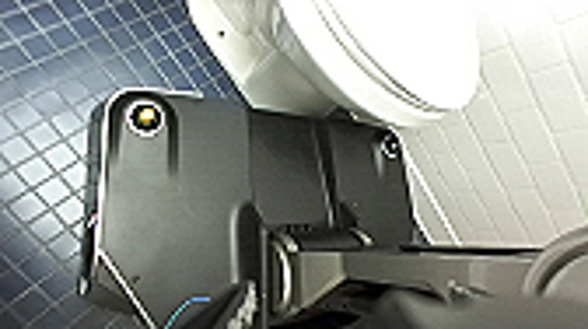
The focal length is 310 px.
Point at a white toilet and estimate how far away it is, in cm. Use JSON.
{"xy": [376, 57], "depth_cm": 49.1}
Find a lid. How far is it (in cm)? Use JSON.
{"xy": [407, 40], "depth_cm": 52.5}
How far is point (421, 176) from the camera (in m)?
1.054
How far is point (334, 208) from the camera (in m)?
0.641
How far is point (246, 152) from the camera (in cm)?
55.2
